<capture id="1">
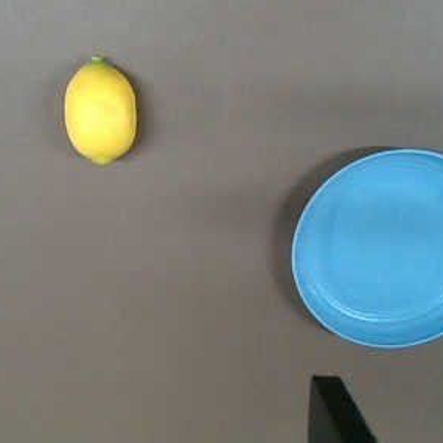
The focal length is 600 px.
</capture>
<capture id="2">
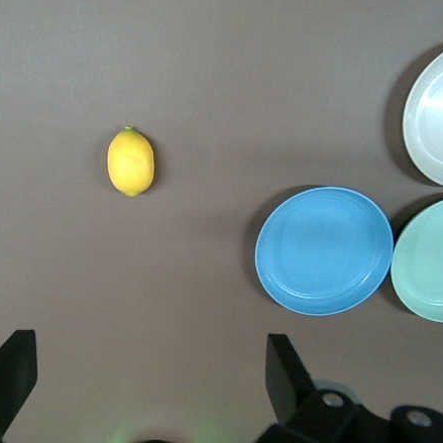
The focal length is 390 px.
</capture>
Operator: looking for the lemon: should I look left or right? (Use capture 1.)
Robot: left
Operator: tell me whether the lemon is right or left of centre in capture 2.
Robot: left
